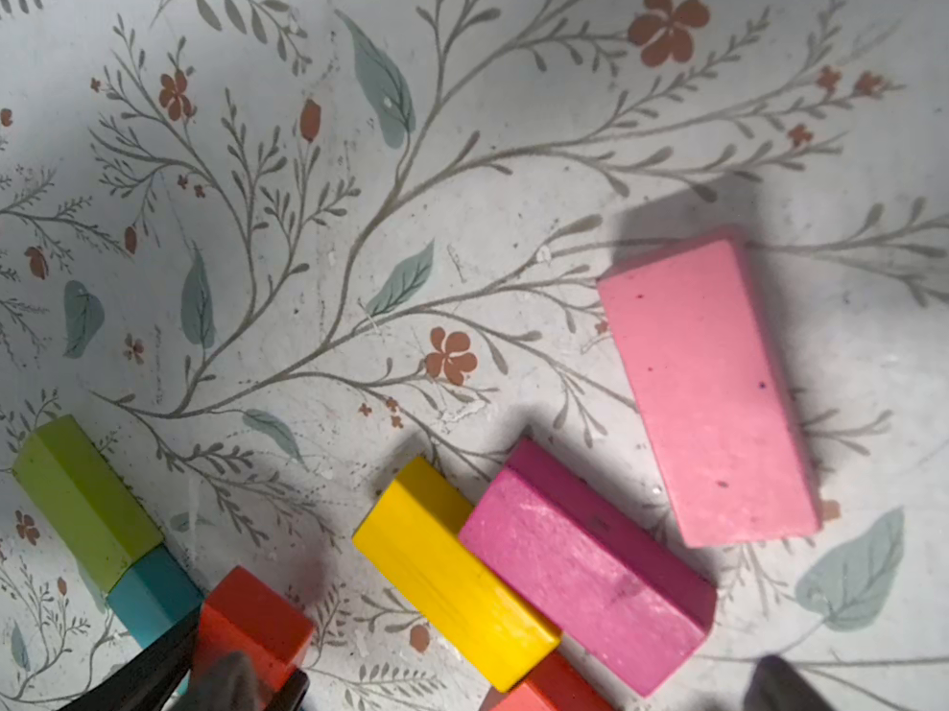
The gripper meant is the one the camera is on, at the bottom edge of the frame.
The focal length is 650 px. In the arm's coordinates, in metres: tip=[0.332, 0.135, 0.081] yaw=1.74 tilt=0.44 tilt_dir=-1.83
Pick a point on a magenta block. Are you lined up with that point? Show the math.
Magenta block: at (627, 600)
Spot straight below the gripper: (629, 458)
Gap right in the picture: about 0.004 m
Gap up in the picture: about -0.027 m
Picture right, in the arm's axes = (cos(yaw), sin(yaw)) = (cos(1.74), sin(1.74)) = (-0.168, 0.986)
Picture up, in the arm's axes = (-sin(yaw), cos(yaw)) = (-0.986, -0.168)
Move = gap right * picture right + gap up * picture up = 0.004 * (-0.168, 0.986) + (-0.027) * (-0.986, -0.168) = (0.026, 0.008) m
Target = tip + move = (0.332, 0.135) + (0.026, 0.008) = (0.358, 0.143) m
Length of the move = sqrt(0.026^2 + 0.008^2) = 0.027 m
Lined up (within 0.02 m)? 0.027 >= 0.02, so no
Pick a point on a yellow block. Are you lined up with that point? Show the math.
Yellow block: at (410, 543)
Spot straight below the gripper: (629, 458)
Gap right in the picture: about -0.057 m
Gap up in the picture: about -0.029 m
Picture right, in the arm's axes = (cos(yaw), sin(yaw)) = (cos(1.74), sin(1.74)) = (-0.168, 0.986)
Picture up, in the arm's axes = (-sin(yaw), cos(yaw)) = (-0.986, -0.168)
Move = gap right * picture right + gap up * picture up = -0.057 * (-0.168, 0.986) + (-0.029) * (-0.986, -0.168) = (0.038, -0.051) m
Target = tip + move = (0.332, 0.135) + (0.038, -0.051) = (0.370, 0.084) m
Length of the move = sqrt(0.038^2 + (-0.051)^2) = 0.064 m
Lined up (within 0.02 m)? 0.064 >= 0.02, so no
